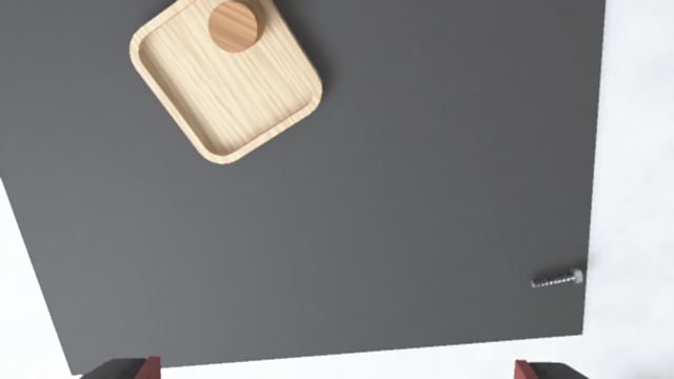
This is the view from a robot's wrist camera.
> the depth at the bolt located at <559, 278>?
Around 39.2 cm.
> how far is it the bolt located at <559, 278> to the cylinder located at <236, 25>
Around 28.6 cm.
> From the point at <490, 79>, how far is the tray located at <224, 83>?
Around 17.4 cm.
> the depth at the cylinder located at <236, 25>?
Around 30.6 cm.
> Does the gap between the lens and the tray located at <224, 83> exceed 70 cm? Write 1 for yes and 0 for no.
0
